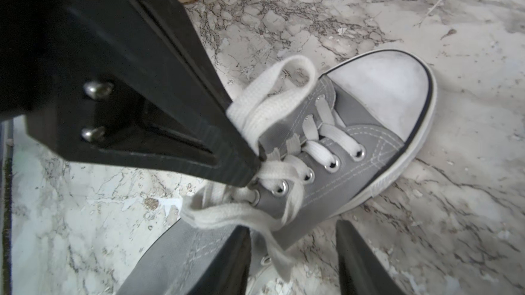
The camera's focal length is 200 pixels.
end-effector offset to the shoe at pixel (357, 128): 4.0 cm to the right, then 3.0 cm up, then 4.3 cm forward
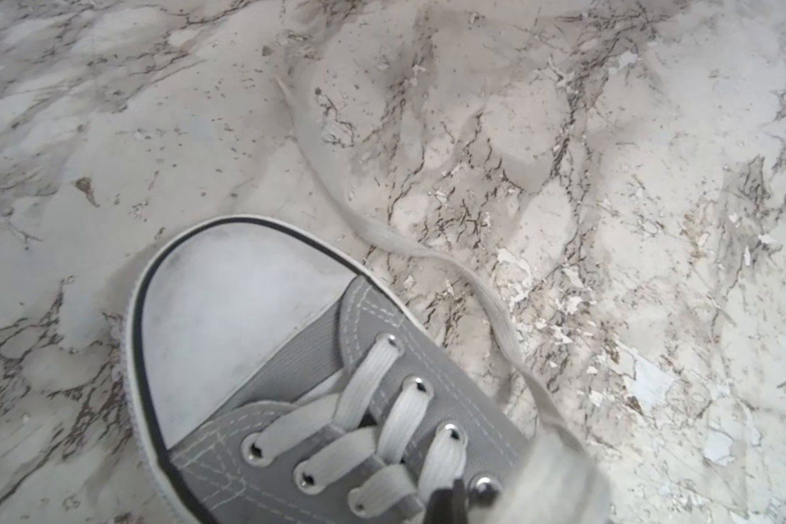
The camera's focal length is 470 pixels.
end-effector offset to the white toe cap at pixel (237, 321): 6.7 cm to the left, then 0.7 cm up, then 5.2 cm forward
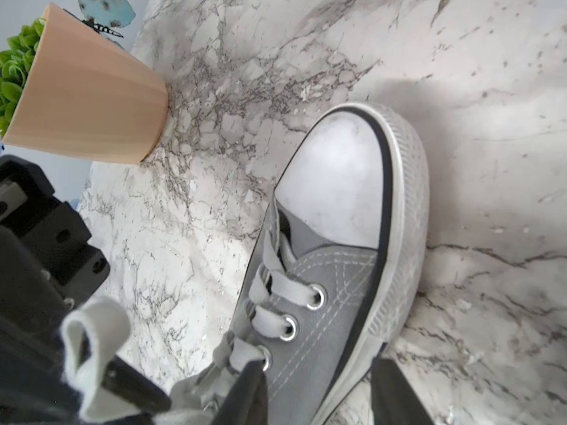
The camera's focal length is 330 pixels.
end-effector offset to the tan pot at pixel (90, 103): 21.3 cm to the left, then 1.7 cm up, then 25.7 cm forward
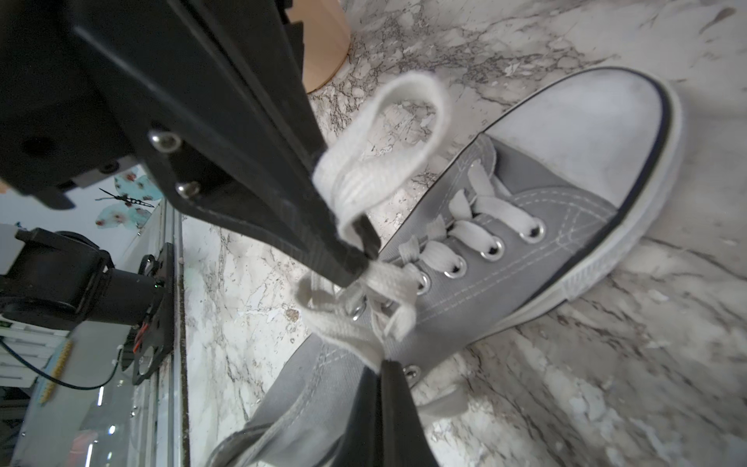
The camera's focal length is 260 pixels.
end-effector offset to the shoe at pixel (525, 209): 5.9 cm to the right, then 4.8 cm up, then 3.6 cm forward
